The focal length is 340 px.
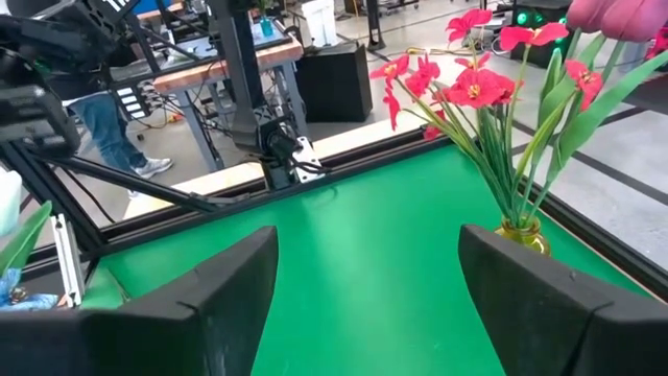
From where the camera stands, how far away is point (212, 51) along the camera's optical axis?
2.02 metres

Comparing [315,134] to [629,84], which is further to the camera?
[315,134]

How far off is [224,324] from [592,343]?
0.07 metres

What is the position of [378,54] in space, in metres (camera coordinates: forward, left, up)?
(4.054, -0.564, 1.572)

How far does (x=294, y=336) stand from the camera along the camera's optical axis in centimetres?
42.1

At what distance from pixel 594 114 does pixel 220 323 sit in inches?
11.48

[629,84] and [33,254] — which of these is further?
[33,254]

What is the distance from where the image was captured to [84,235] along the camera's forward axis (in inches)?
23.64

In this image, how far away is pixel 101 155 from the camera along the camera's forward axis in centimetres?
231.7

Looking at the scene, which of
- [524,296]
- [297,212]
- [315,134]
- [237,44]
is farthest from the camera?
[315,134]

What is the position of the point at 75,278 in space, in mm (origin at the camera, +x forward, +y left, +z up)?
(559, 431, -157)

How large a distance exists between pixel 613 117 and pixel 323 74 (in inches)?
78.41

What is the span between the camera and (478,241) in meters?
0.09

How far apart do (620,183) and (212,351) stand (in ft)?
7.18

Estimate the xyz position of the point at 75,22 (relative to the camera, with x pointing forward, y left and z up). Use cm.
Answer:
(33.9, 26.1, 16.6)

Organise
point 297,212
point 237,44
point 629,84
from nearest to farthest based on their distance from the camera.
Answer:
point 629,84 < point 237,44 < point 297,212

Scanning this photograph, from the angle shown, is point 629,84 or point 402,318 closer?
point 629,84

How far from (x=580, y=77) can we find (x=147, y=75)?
2.16 m

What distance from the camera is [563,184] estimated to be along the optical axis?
1.75 meters

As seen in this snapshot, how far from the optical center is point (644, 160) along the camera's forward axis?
1.77 metres

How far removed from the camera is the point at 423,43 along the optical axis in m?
4.02

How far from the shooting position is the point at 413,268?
46.8 centimetres

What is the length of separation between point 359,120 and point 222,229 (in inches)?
89.98
